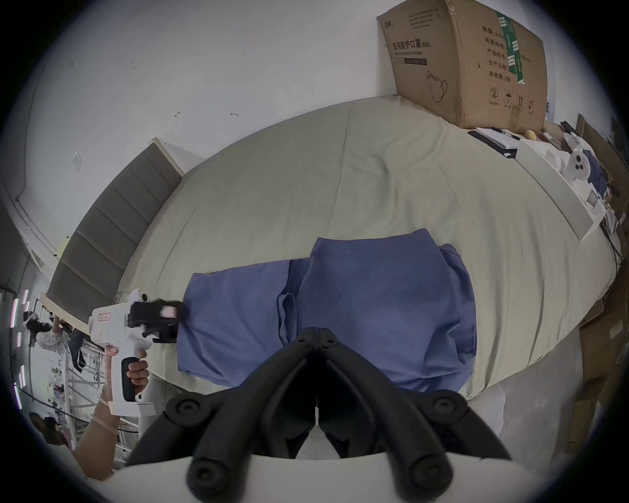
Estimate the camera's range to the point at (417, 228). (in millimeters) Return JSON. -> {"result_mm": 248}
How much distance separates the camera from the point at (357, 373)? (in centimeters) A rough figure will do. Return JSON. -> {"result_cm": 6}
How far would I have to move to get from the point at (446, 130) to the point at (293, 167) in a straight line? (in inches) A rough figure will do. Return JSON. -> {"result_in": 19}
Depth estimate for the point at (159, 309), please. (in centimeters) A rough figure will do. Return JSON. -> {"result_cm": 22}
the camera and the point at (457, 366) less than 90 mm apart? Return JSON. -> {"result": false}
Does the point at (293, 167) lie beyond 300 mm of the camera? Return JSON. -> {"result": true}
